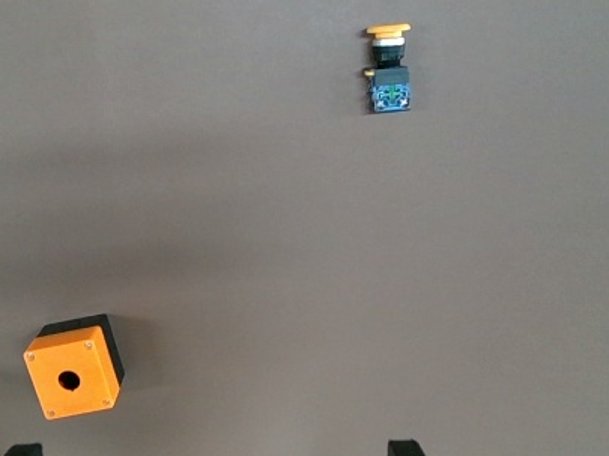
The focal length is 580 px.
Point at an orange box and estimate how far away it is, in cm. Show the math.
Pixel: (72, 358)
Endpoints: (66, 321), (83, 412)
Span in pixels = sqrt((83 - 66)^2 + (412 - 321)^2) = 93 px
True span ≈ 9.6 cm
Depth = focal length * true span / span in pixels = 580 * 9.6 / 93 = 59.9 cm
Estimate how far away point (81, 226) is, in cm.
59.0
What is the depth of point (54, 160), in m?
0.570
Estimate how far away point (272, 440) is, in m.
0.667
